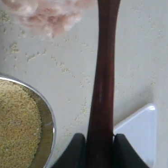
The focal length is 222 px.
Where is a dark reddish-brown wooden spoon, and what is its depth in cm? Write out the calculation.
Position in the image: (104, 73)
Endpoints: (92, 94), (113, 95)
Apparent size = sqrt((113 - 92)^2 + (95 - 94)^2) = 21 px
Actual size ≈ 1.1 cm
Depth = focal length * actual size / apparent size = 222 * 1.1 / 21 = 11.6 cm
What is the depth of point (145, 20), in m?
0.378
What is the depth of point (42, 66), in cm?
26.5
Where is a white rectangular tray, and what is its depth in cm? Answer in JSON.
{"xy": [137, 127], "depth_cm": 45.5}
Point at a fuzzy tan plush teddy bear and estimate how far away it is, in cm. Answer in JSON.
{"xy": [47, 9], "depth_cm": 15.0}
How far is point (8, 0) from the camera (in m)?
0.134
